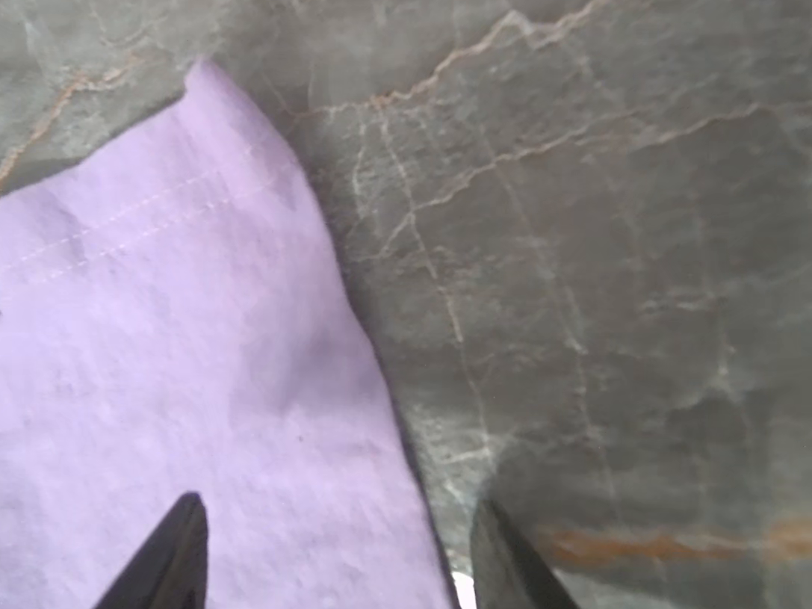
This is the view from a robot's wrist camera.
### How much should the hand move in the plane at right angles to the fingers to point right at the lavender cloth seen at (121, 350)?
Left: 2.0 in; up: 0.5 in

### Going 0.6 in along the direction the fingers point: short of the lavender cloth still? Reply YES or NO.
YES

